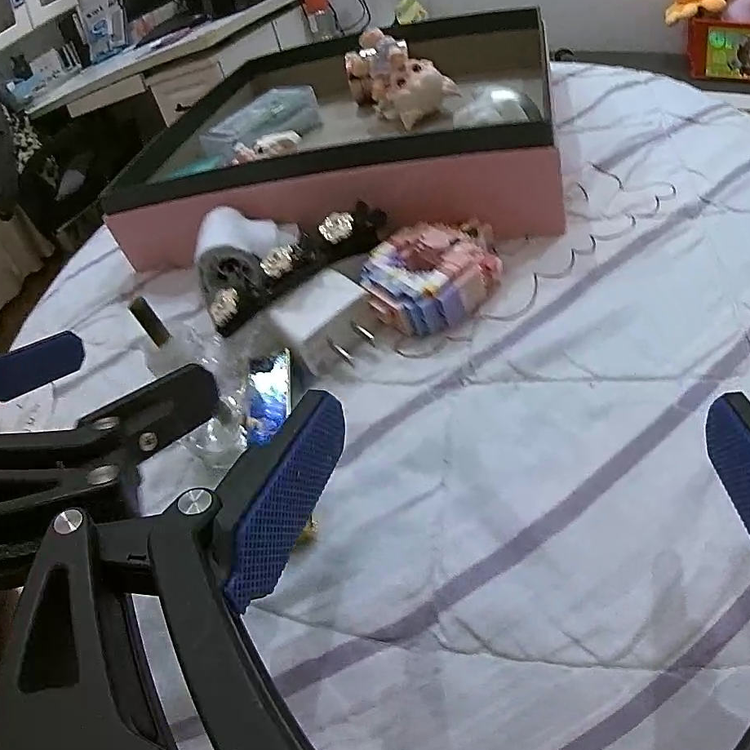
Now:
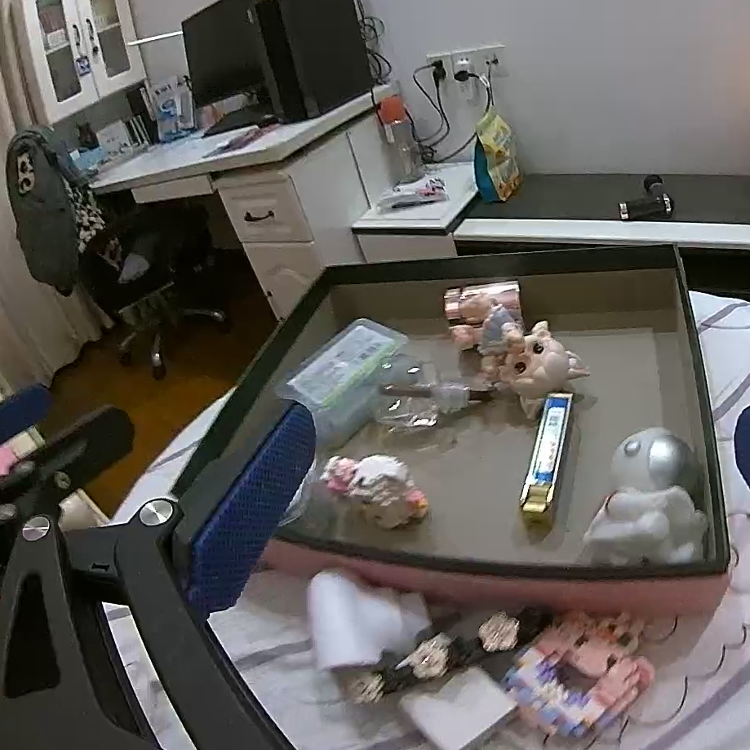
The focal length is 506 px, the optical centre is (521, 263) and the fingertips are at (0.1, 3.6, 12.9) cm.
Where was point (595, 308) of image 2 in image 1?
[476, 69]
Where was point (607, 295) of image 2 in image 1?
[485, 55]
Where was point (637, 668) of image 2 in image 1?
[482, 252]
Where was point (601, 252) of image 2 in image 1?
[478, 18]
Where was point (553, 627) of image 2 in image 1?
[404, 228]
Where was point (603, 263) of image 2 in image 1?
[479, 25]
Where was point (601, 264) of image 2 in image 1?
[478, 26]
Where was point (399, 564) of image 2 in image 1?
[275, 178]
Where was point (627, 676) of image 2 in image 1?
[470, 252]
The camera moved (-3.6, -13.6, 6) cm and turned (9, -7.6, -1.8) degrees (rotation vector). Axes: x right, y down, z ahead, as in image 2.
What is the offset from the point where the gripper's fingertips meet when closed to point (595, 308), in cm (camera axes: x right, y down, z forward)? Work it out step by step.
Same point in image 1: (476, 69)
Lens distortion: too large to triangulate
Estimated depth ≈ 36.8 cm
Right of the camera = (x - centre x) × depth / focal length = (595 - 521) × 36.8 / 506 = 5.4 cm
Down from the camera = (y - centre y) × depth / focal length = (308 - 263) × 36.8 / 506 = 3.3 cm
Offset = (right, down, depth) - fingertips = (5.4, 3.3, 36.8) - (0.1, 3.6, 12.9) = (5.3, -0.3, 23.9) cm
If I closed now, would that point be between the fingertips? no
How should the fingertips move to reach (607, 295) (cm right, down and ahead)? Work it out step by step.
Same point in image 1: (485, 55)
Lens distortion: too large to triangulate
Estimated depth ≈ 36.3 cm
Right of the camera = (x - centre x) × depth / focal length = (607 - 521) × 36.3 / 506 = 6.2 cm
Down from the camera = (y - centre y) × depth / focal length = (295 - 263) × 36.3 / 506 = 2.3 cm
Offset = (right, down, depth) - fingertips = (6.2, 2.3, 36.3) - (0.1, 3.6, 12.9) = (6.1, -1.3, 23.4) cm
If I closed now, would that point be between the fingertips? no
